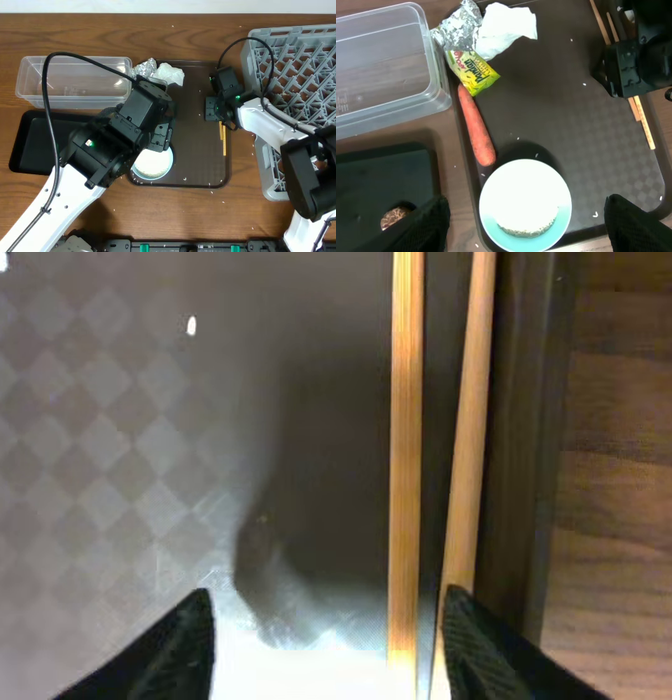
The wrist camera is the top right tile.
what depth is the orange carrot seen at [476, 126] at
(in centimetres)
34.3cm
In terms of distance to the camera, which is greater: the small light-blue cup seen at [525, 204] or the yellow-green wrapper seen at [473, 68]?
The yellow-green wrapper
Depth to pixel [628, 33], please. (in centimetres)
35.9cm
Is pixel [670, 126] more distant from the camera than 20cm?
Yes
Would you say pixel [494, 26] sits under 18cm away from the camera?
No
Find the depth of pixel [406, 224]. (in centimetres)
7.0cm
